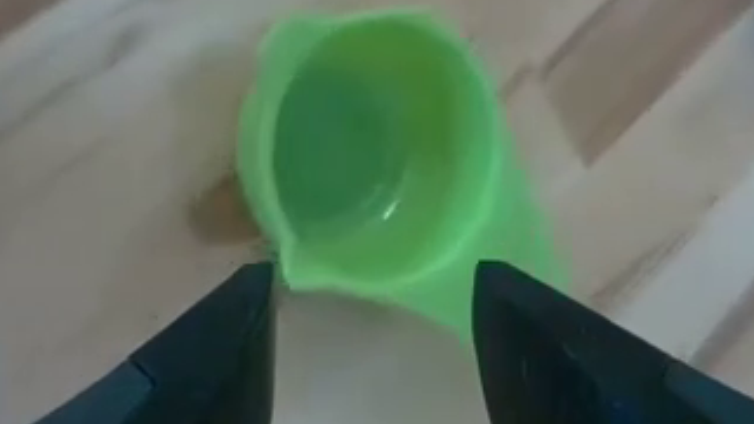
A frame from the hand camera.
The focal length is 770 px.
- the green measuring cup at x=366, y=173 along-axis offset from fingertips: 9.8 centimeters
